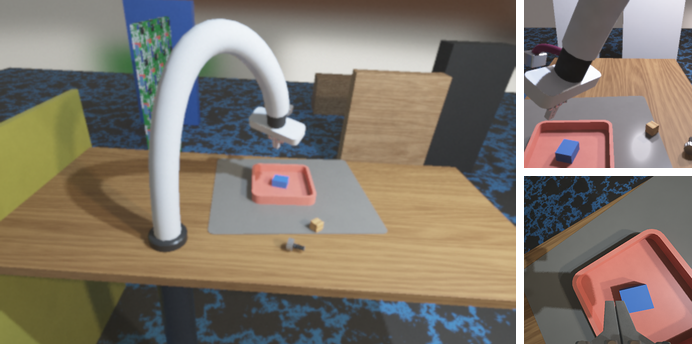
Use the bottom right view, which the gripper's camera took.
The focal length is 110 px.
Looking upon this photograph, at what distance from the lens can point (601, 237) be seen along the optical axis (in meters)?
0.231

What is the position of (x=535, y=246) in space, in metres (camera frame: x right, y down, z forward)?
(-0.778, -0.148, 1.106)

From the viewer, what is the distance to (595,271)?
21.9cm

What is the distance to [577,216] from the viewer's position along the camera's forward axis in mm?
1094

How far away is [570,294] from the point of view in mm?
221

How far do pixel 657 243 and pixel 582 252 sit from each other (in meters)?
0.148

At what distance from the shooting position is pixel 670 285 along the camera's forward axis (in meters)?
0.199

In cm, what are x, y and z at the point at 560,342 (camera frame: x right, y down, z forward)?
(-9.5, 16.3, 21.0)

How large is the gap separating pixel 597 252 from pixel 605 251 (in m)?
0.017

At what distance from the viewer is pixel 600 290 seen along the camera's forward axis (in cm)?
21.2

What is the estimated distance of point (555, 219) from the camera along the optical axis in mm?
1120

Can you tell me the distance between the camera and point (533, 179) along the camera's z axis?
124.1 cm

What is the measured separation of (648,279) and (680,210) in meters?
0.144

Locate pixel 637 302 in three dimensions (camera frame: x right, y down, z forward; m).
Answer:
(0.046, 0.068, 0.179)

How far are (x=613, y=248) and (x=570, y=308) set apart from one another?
15.0 centimetres

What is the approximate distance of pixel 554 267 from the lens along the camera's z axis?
0.234 meters

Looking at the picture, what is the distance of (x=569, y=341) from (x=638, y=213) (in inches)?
11.36
